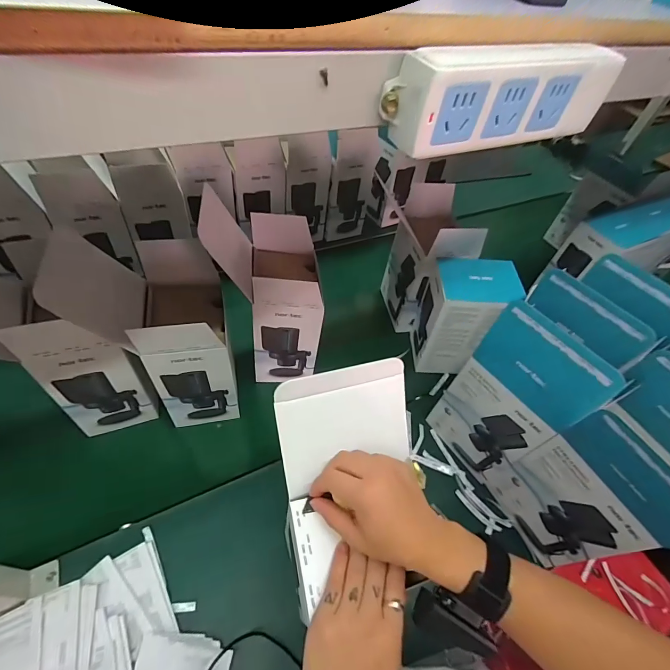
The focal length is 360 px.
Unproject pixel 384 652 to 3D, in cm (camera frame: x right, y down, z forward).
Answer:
(4.2, 27.3, 31.0)

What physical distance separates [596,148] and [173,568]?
192.5 centimetres

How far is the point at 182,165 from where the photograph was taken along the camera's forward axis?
751 mm

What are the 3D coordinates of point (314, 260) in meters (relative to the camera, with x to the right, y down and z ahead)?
(-0.037, -0.135, 0.653)

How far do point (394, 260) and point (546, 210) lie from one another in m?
1.040

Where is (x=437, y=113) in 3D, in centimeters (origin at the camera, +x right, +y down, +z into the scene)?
(6.0, -12.9, 21.1)

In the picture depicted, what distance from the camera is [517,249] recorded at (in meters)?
1.669

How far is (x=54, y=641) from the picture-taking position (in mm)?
446

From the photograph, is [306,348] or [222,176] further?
[222,176]

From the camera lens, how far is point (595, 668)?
0.286 metres

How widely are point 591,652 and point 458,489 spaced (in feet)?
1.183

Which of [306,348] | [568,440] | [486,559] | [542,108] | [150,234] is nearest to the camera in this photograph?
[542,108]

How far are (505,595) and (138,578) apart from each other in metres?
0.487

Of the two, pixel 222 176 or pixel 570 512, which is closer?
pixel 570 512

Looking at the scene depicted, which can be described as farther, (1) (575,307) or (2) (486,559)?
(1) (575,307)

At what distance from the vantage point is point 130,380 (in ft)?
1.871

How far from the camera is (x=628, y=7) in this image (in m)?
0.357

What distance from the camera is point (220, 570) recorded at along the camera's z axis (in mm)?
515

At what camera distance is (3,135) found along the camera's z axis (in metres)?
0.171

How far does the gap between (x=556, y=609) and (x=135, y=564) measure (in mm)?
532

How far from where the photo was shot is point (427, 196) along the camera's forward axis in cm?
73.6

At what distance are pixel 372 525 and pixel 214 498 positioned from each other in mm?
300

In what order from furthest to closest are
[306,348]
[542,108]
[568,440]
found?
[306,348] > [568,440] > [542,108]
